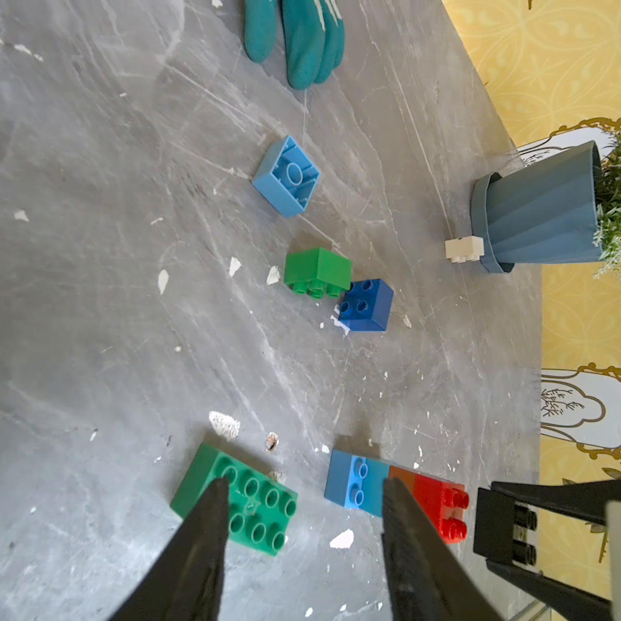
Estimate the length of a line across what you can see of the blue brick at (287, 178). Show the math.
Actual size ~ 3.8 cm
Endpoints: (266, 198), (308, 159)
Size in pixels = sqrt((308 - 266)**2 + (198 - 159)**2) = 57 px
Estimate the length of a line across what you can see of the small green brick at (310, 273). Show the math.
Actual size ~ 4.4 cm
Endpoints: (284, 273), (351, 273)
Size in pixels = 351 - 284 = 67 px
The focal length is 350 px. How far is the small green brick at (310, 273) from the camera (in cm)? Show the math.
Distance from the camera = focal length * actual size / size in pixels = 350 * 4.4 / 67 = 23.0 cm
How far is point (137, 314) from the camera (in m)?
0.17
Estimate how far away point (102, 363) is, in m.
0.15
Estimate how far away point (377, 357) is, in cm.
29.9
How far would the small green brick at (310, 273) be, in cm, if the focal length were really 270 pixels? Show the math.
Distance from the camera = focal length * actual size / size in pixels = 270 * 4.4 / 67 = 17.7 cm
